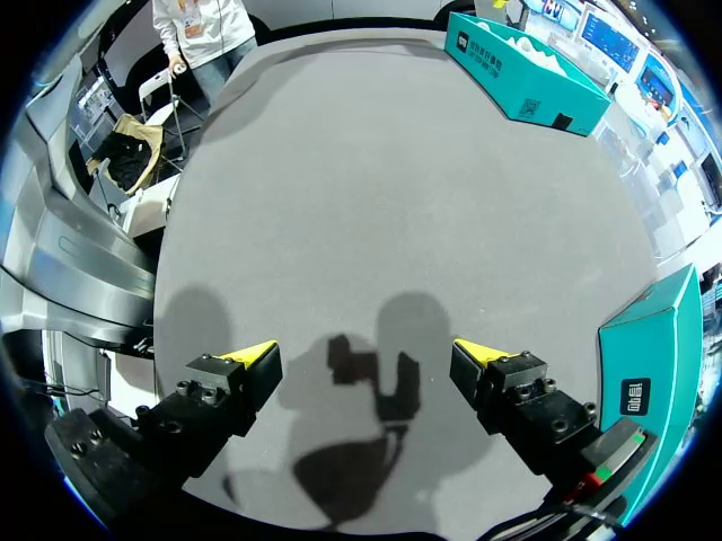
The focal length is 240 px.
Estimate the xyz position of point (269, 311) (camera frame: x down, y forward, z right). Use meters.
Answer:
(0.055, 0.234, -0.103)

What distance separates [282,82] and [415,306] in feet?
1.720

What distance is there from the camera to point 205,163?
31.9cm

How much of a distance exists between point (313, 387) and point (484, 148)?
39.4 centimetres

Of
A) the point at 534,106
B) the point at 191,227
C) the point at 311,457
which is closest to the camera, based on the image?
the point at 311,457

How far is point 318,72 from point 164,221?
24.30 inches

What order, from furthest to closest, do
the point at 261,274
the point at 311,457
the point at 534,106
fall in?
the point at 534,106, the point at 261,274, the point at 311,457

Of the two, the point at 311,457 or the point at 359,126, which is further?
the point at 359,126

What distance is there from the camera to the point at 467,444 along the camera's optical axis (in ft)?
0.581

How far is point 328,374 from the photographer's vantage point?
0.212 m

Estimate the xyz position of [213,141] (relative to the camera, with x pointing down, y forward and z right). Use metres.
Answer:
(-0.220, 0.340, -0.284)

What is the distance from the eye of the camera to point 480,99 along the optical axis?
0.363 m

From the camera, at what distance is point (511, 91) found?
301 mm

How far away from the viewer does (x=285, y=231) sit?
267 mm

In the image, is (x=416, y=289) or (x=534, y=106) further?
(x=534, y=106)

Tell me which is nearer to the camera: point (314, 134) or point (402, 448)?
point (402, 448)

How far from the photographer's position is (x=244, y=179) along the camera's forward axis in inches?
11.77

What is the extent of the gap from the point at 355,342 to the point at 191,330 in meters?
0.204

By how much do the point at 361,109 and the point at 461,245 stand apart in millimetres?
275

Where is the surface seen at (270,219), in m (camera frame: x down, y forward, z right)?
(-0.049, 0.273, -0.117)

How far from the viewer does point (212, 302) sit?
23.8 centimetres

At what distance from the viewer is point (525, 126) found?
0.337 m

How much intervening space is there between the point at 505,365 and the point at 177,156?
2.154 m
